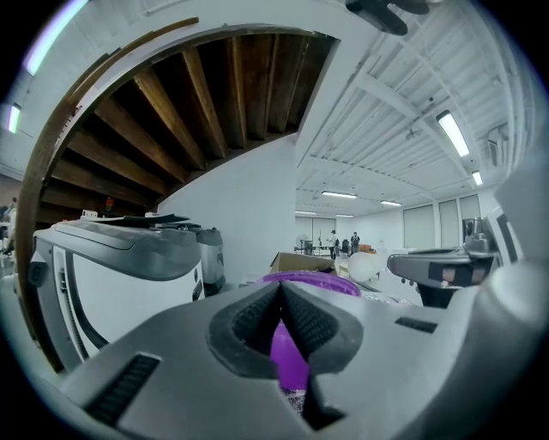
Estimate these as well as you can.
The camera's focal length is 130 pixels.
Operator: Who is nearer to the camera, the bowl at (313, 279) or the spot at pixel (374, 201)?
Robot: bowl at (313, 279)
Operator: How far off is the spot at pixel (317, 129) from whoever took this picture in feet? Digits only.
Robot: 4.5
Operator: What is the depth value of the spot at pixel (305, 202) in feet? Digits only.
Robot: 13.9
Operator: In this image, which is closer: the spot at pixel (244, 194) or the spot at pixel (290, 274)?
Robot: spot at pixel (290, 274)
